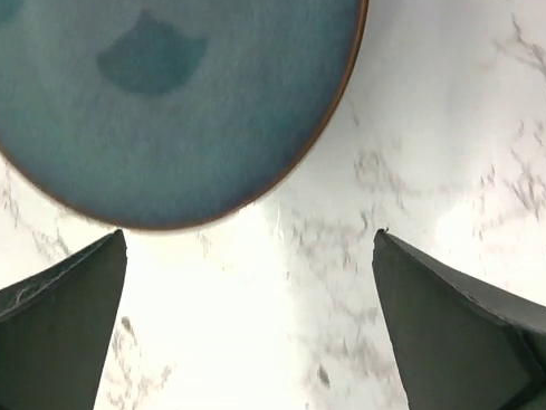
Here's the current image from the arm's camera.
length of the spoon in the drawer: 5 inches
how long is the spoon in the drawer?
5 inches
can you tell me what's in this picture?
A blue-green plate with a brown rim sits partly in view on a white marbled surface, with two dark gripper fingers at the lower left and right.
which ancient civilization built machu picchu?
the inca
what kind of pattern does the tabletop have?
It's white with greyish, marble-like veins running across it.
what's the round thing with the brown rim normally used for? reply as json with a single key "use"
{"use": "serving or holding food"}
closest to cam between the spot at 423,303 and the spot at 504,186?
spot at 423,303
Find the depth of the plate at pixel 143,59. Report lengths in inches. Digits only.
8.1
Camera-to-spot at 12,272 range in inches? Digits only.
11.8
Please determine how far apart the spot at 504,186 and the plate at pixel 143,59 are. Report lengths in inches. Digits only.
6.9
